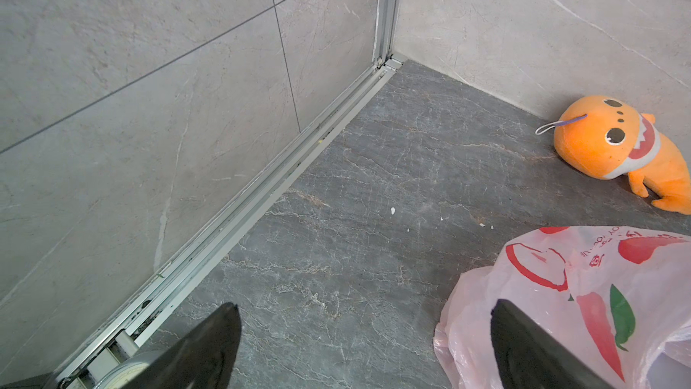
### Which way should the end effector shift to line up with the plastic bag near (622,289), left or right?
To line up with the plastic bag near (622,289), the gripper must shift right.

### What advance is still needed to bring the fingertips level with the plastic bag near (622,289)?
Depth-wise, along the approach, the plastic bag near (622,289) lies in front of the fingers by 64 mm.

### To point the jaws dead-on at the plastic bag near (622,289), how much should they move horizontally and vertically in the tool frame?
The in-plane displacement from the gripper axis to the plastic bag near (622,289) amounts to 180 mm right and 59 mm down.

